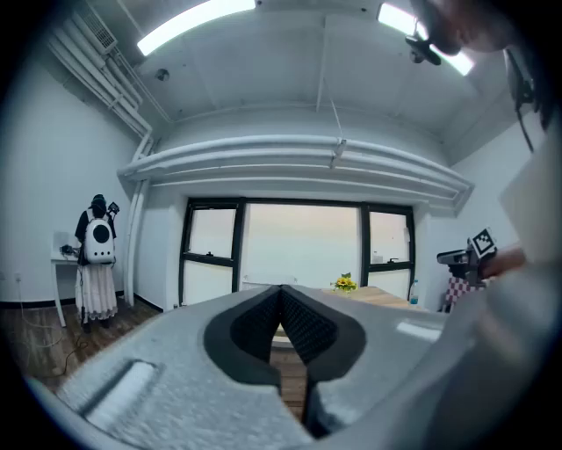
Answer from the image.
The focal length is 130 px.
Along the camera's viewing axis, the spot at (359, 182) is 143.7 centimeters out.
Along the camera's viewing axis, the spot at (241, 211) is 173.9 centimeters out.
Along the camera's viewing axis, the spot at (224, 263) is 165.5 centimeters out.
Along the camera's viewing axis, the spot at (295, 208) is 179.0 centimeters out.
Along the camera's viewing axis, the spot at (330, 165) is 123.3 centimeters out.
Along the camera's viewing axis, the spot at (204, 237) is 179.5 centimeters out.
